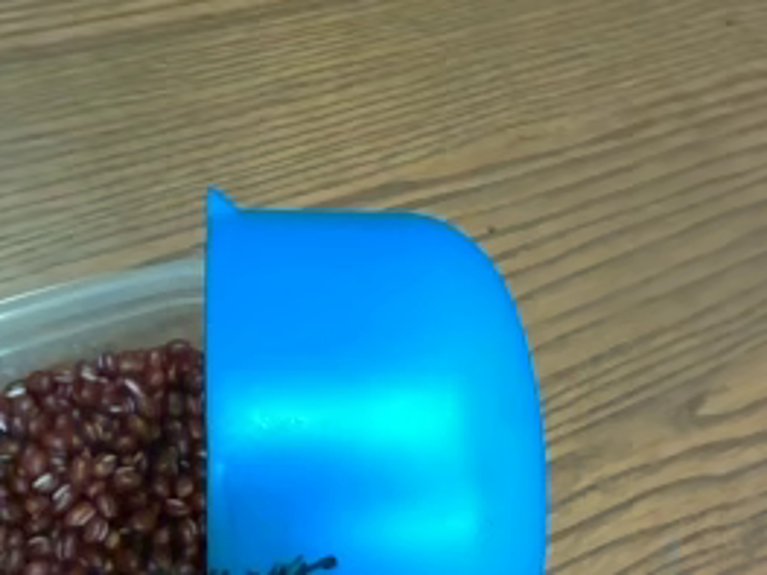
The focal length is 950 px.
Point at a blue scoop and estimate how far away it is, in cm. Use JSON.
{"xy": [371, 389], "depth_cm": 11.5}
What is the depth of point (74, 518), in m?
0.23
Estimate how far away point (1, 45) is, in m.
0.33
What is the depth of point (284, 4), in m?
0.37
